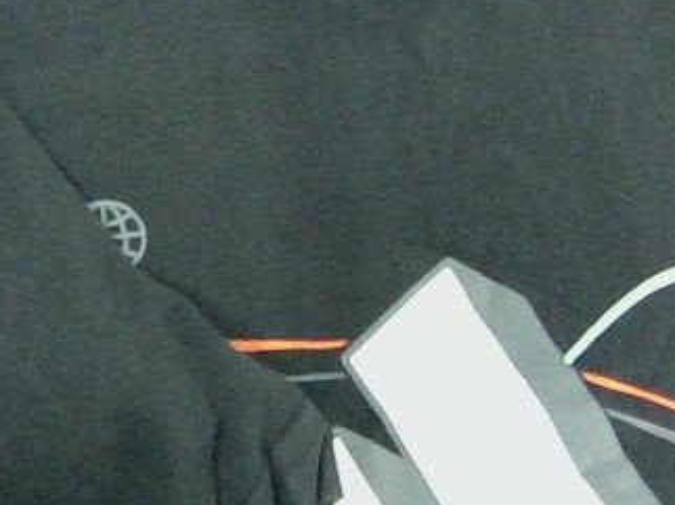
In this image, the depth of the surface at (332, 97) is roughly 23.4 cm.
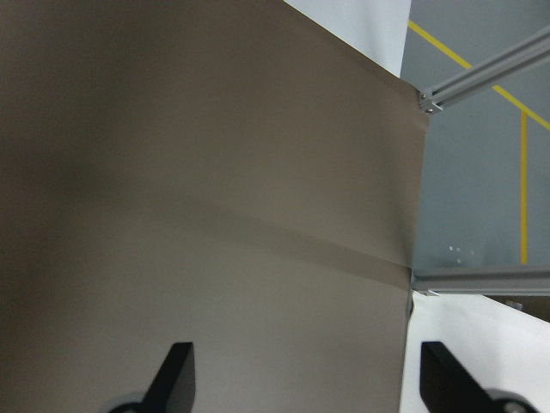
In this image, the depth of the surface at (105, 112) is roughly 41.7 cm.
